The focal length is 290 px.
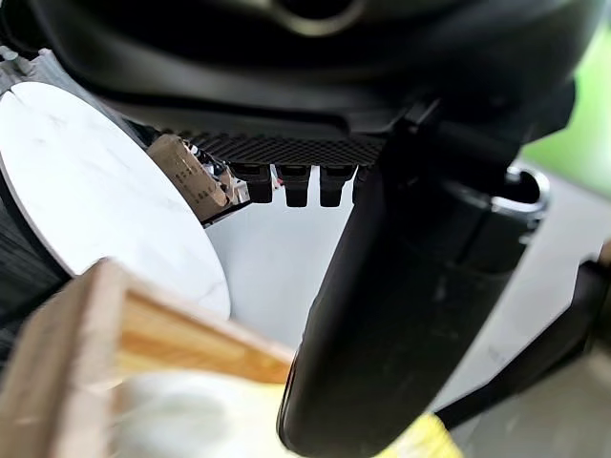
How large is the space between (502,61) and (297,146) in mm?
43

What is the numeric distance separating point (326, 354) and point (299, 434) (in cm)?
3.2

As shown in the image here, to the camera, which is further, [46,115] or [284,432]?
[46,115]

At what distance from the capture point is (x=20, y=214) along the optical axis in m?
0.44

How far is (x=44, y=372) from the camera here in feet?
0.39

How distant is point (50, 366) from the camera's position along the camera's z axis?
118 millimetres

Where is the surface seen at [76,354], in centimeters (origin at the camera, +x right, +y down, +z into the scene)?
(-9.7, 4.5, 11.5)

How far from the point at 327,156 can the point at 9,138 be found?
691mm

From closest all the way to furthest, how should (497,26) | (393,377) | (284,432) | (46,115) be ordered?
(497,26) < (393,377) < (284,432) < (46,115)

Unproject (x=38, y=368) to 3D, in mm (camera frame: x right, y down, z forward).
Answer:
(-120, 54, 122)

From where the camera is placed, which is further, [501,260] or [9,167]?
[9,167]

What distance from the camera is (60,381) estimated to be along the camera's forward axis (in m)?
0.11

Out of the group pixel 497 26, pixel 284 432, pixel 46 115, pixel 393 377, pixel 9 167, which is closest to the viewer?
pixel 497 26

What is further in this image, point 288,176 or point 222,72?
point 288,176

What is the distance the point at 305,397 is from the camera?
6.8 centimetres

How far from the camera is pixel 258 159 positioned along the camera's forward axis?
0.280 feet

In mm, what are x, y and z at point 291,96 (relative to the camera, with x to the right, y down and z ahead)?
(-5, -24, 49)

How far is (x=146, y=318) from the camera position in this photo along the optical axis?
0.581 ft

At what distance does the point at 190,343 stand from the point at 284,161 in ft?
0.55

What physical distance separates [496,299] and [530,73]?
38 millimetres

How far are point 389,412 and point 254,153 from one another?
0.240ft

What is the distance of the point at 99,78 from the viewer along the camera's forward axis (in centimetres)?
4.8

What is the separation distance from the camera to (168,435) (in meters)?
0.12
